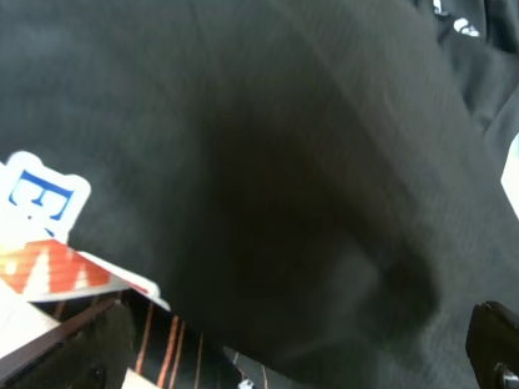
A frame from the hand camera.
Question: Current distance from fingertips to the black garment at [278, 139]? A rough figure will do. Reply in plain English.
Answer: roughly 45 millimetres

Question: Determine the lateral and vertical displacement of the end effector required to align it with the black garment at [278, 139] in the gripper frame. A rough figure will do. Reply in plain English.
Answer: It's 5 millimetres left and 36 millimetres up in the gripper's frame.

